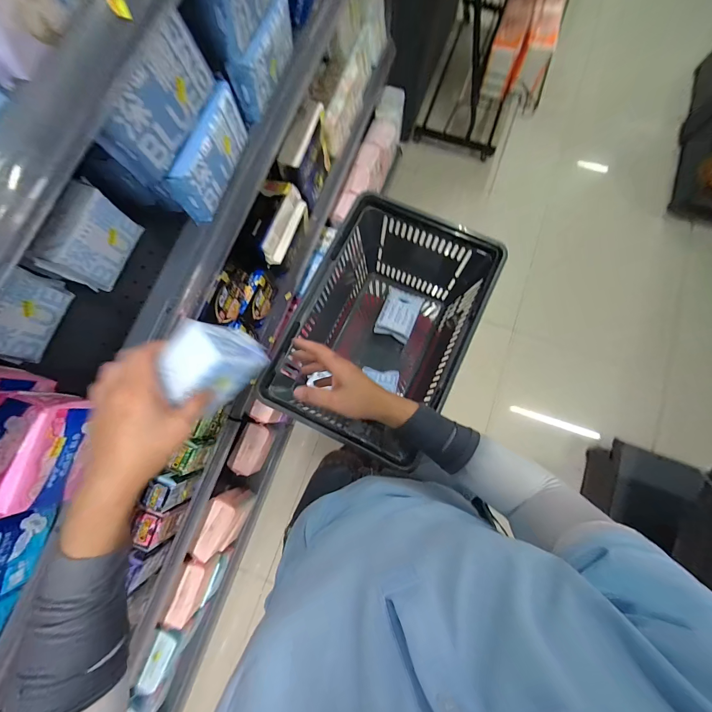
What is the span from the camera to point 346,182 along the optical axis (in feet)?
3.251

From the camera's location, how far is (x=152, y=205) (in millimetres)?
469

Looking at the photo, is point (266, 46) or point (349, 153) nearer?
point (266, 46)

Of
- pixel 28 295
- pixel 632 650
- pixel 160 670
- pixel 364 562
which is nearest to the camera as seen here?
pixel 632 650

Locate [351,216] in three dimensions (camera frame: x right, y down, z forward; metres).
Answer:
(-0.009, -0.278, 0.632)

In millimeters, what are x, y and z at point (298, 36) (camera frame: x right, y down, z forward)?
(-95, -522, 516)

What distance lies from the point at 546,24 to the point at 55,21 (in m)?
1.469

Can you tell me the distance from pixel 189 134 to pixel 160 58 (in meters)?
0.073

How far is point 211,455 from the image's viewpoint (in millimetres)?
721

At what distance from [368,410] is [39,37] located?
40.8 centimetres

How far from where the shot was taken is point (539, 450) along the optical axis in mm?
1173

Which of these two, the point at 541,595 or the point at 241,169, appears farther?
the point at 241,169

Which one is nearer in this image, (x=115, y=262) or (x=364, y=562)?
(x=364, y=562)

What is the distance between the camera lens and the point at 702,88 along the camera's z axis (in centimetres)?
150.7

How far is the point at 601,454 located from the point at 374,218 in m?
1.039

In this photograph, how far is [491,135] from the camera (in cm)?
140.3

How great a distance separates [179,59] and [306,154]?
0.360 m

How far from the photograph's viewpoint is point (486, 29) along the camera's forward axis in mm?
1157

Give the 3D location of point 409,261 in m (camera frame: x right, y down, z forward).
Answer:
(0.129, -0.228, 0.759)

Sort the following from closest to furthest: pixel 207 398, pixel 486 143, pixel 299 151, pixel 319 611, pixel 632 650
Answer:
pixel 632 650 < pixel 319 611 < pixel 207 398 < pixel 299 151 < pixel 486 143

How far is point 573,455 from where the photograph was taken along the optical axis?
1.095 metres

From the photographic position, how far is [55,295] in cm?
43.8

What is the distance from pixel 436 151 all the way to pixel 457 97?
213 millimetres
